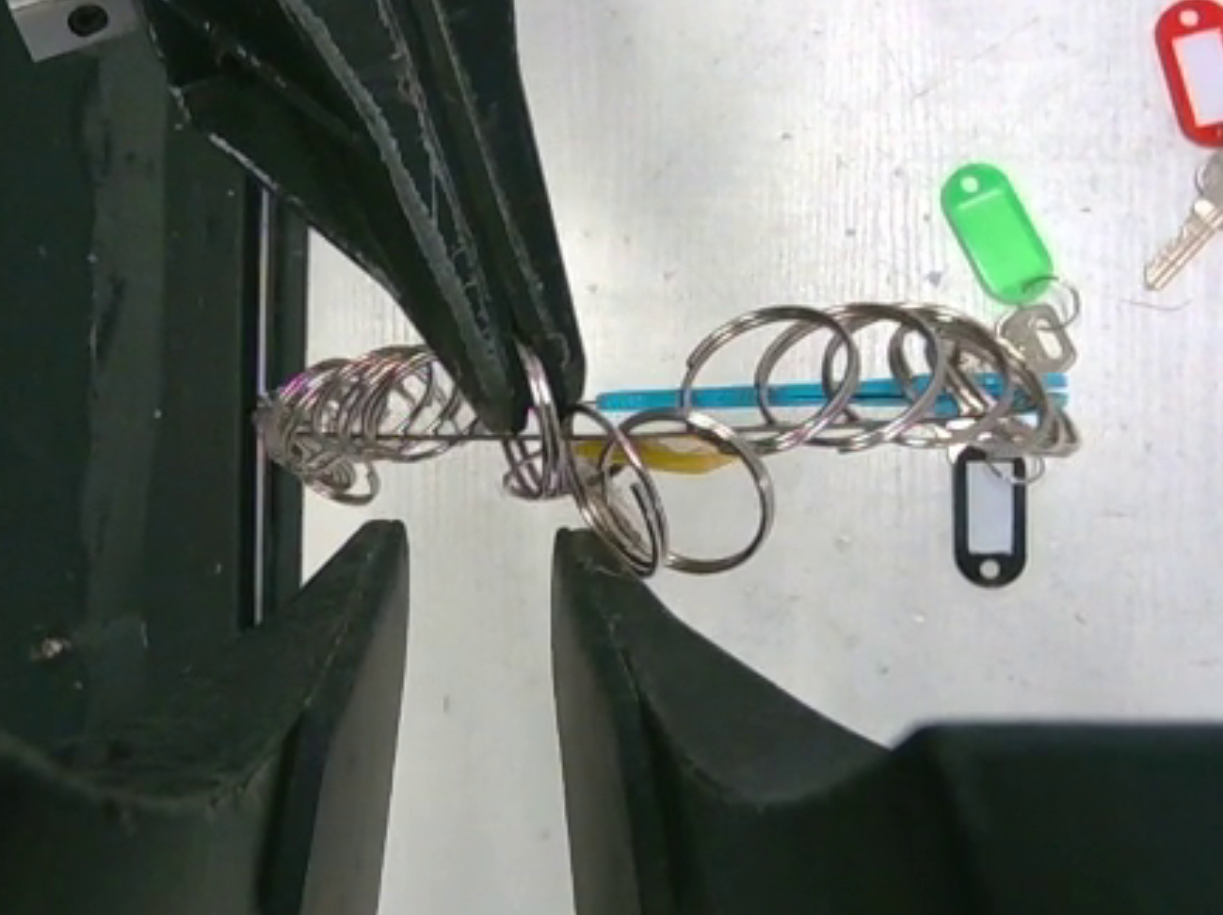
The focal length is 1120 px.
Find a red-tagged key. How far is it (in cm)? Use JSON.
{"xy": [1198, 49], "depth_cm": 35.4}
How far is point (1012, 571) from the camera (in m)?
0.361
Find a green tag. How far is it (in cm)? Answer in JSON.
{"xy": [987, 213], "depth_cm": 36.4}
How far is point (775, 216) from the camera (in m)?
0.382
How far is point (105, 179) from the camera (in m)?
0.435
